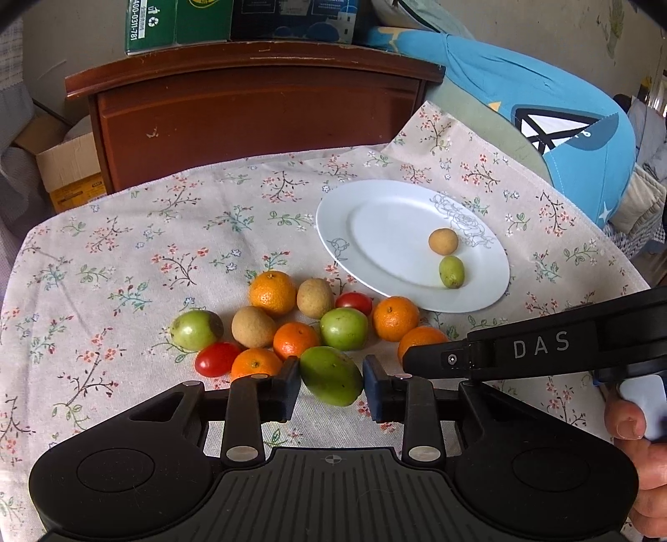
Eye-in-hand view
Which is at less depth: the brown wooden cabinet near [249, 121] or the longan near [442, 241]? The longan is nearer the lens.
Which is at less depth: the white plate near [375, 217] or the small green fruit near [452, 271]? The small green fruit is nearer the lens.
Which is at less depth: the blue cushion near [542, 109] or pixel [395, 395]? Pixel [395, 395] is nearer the lens.
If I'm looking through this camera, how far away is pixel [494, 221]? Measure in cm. That's 36.6 cm.
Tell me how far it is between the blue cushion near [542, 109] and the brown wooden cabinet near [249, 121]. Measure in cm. That's roughly 35.4 cm.
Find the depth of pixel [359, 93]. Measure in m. Somewhere near 0.363 m.
